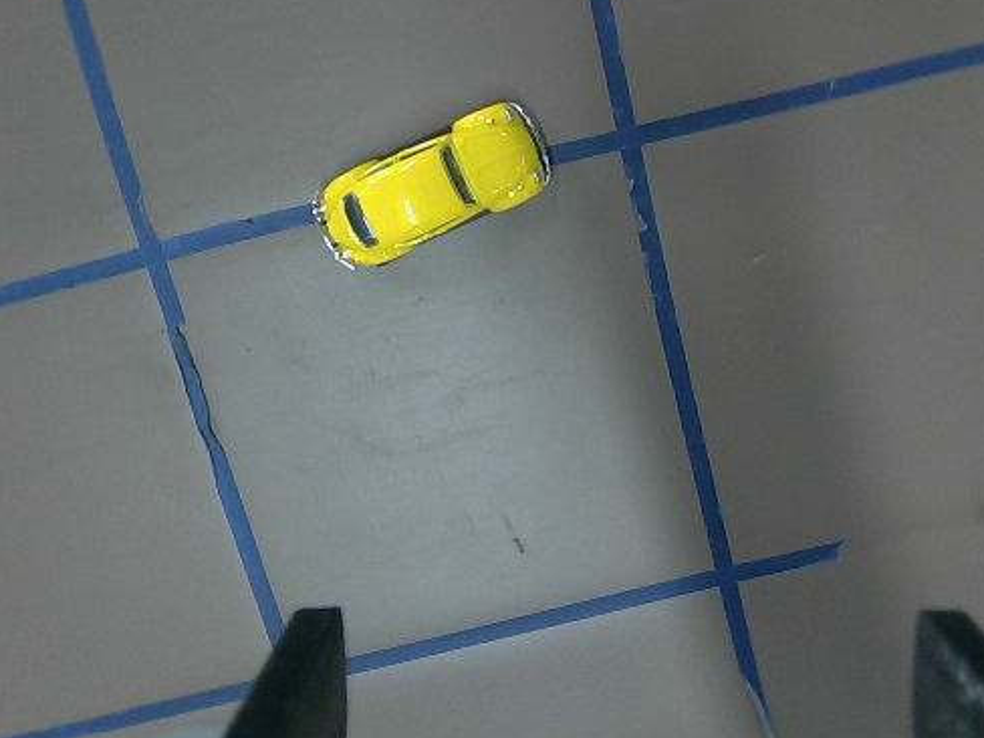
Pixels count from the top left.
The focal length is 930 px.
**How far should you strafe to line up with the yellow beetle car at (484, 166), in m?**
Left by 0.041 metres

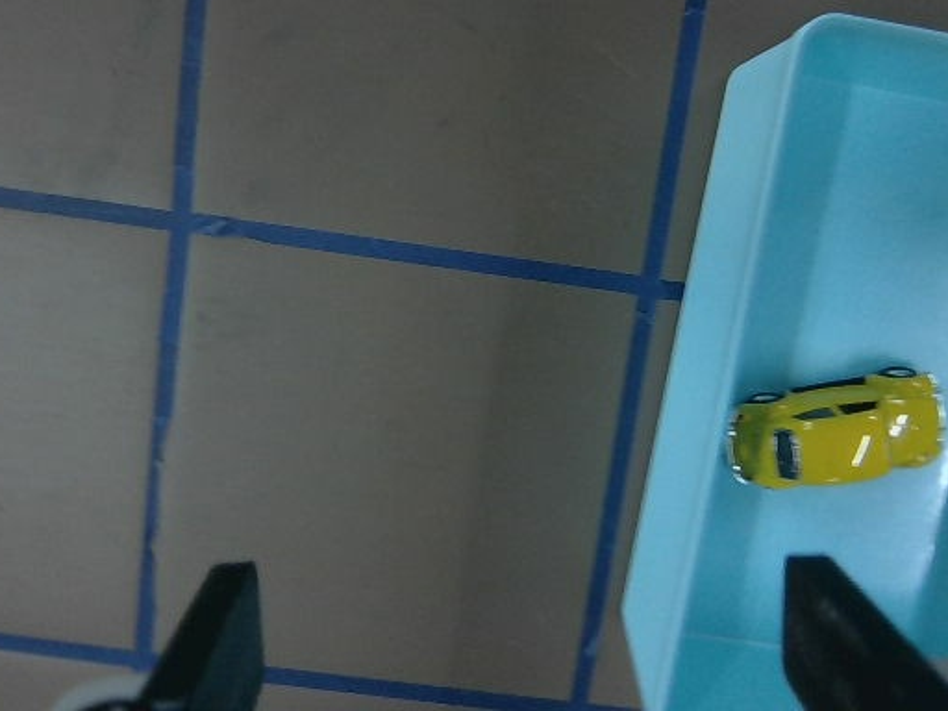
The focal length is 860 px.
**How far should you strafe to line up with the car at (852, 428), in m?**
Right by 0.179 metres

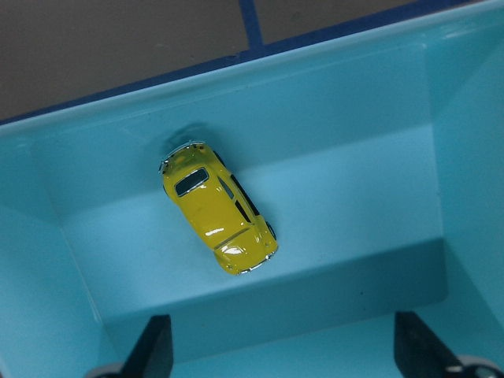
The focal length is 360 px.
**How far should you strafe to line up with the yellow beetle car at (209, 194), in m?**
Left by 0.042 metres

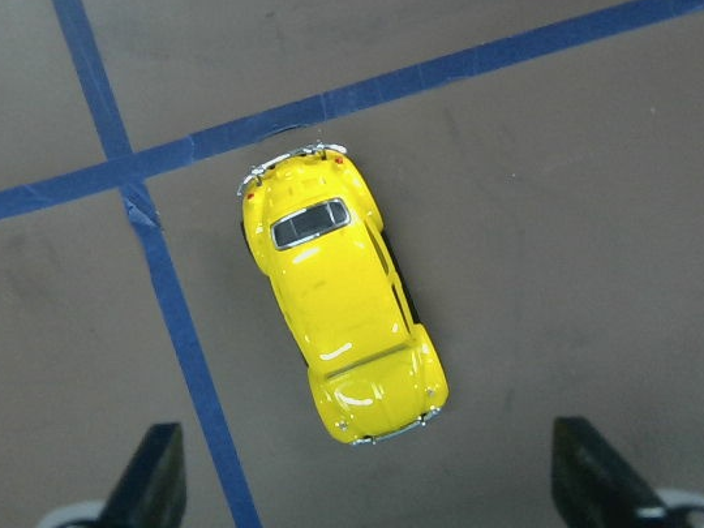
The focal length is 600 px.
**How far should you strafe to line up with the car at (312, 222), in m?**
Left by 0.015 metres

